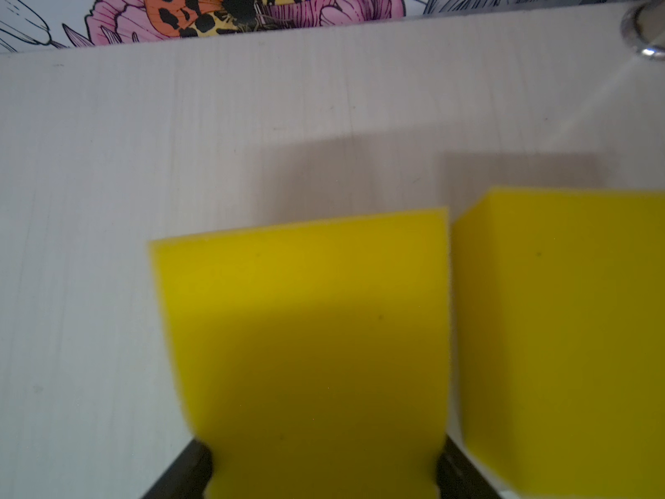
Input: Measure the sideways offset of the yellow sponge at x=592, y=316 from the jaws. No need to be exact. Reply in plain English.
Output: Taken left-right from the claw, the yellow sponge at x=592, y=316 is located 8 cm right.
